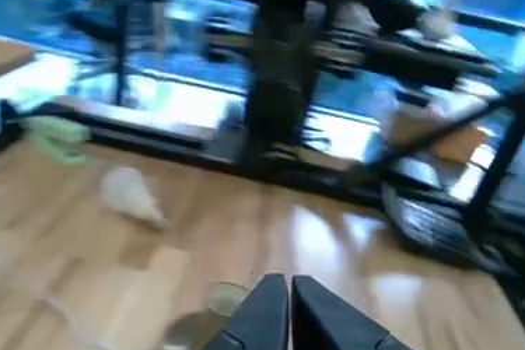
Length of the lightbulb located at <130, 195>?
roughly 7.8 centimetres
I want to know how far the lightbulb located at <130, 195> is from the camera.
roughly 56.6 centimetres
